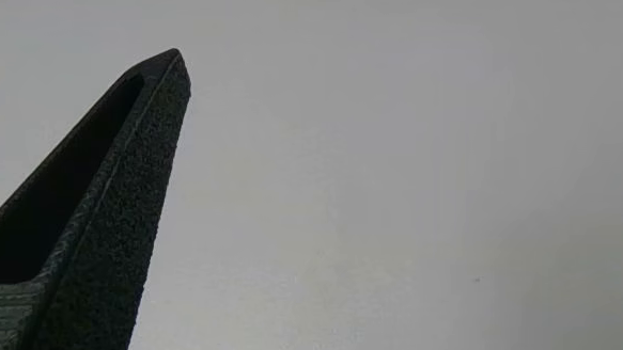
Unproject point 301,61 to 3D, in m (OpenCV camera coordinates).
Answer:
(-0.004, -0.054, 0.324)

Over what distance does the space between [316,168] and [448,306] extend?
3.15 inches

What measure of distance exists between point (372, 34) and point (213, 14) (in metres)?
0.086

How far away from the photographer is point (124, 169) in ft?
0.319

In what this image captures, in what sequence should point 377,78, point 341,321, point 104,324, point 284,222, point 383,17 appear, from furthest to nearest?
point 383,17 → point 377,78 → point 284,222 → point 341,321 → point 104,324

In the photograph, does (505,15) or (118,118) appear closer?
(118,118)

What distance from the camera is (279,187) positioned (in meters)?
0.281

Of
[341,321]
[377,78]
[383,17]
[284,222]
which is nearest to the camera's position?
[341,321]

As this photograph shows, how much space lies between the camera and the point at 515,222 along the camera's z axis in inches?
9.88

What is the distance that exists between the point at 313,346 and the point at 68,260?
0.535ft

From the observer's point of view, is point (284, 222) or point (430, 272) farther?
point (284, 222)

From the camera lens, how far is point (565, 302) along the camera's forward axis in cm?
22.9

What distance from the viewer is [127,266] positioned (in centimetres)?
9.8

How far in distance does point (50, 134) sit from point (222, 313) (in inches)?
5.03

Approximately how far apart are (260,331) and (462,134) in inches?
4.36

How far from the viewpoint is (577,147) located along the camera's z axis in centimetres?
26.6

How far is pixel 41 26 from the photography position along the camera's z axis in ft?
1.226

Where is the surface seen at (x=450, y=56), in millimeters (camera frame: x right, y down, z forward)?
(65, -55, 310)

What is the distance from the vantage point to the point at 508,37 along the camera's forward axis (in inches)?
12.30

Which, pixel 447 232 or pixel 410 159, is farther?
pixel 410 159

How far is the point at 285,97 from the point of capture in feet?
1.023

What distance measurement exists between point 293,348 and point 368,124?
0.329 feet

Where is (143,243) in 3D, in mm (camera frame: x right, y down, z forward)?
(-23, 9, 105)
